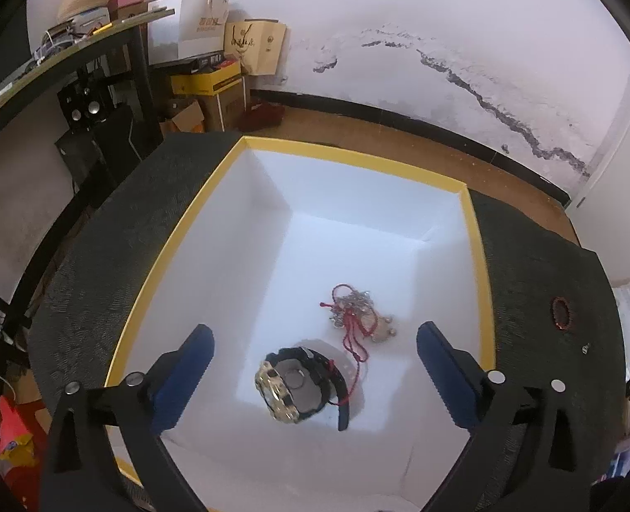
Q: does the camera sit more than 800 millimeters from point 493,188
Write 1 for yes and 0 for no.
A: 1
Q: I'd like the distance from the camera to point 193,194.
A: About 334 millimeters from the camera.
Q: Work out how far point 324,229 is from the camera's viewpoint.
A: About 308 millimeters.
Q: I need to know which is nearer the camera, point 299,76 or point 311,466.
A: Point 311,466, it seems.
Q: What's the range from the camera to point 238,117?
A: Around 1204 millimeters.
